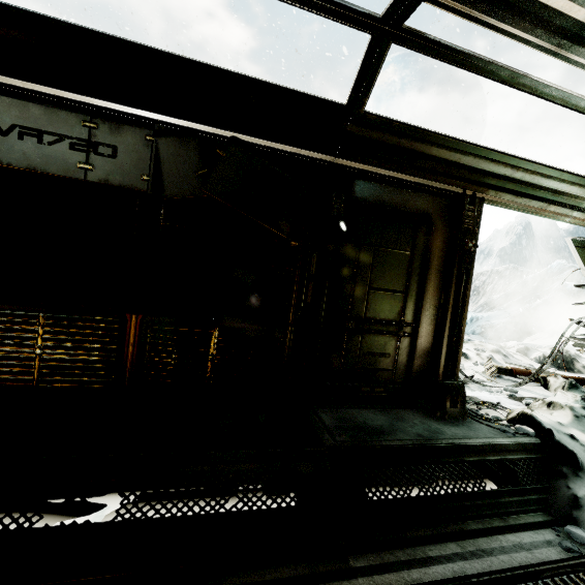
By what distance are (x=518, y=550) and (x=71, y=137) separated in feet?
16.8

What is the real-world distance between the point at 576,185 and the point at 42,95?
19.4ft

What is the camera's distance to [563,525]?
2.94m

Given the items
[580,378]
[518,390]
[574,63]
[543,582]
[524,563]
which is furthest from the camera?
[580,378]

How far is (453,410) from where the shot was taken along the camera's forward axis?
3.91m

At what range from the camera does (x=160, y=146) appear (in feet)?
10.4

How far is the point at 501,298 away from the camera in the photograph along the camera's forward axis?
68.9 ft

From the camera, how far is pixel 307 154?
11.5 ft

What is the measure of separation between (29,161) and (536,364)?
1197 centimetres

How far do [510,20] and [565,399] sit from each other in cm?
499

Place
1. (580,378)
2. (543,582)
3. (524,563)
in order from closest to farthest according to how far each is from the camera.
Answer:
(543,582), (524,563), (580,378)

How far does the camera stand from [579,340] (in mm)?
5760

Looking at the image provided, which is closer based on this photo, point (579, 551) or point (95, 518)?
point (579, 551)

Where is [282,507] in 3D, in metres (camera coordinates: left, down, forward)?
(0.06, 1.65, 2.59)

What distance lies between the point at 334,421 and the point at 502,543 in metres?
1.65

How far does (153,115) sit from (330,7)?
1.79 m

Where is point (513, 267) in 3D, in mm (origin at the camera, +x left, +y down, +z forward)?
(-17807, -2048, 25752)

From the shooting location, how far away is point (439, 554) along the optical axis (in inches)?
97.9

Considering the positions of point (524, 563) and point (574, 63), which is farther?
point (574, 63)

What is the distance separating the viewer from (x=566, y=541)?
2707 millimetres

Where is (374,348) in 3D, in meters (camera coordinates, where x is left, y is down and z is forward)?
(-1.02, 0.68, 4.02)

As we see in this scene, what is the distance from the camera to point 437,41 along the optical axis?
8.91 feet

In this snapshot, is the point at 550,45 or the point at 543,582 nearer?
the point at 543,582
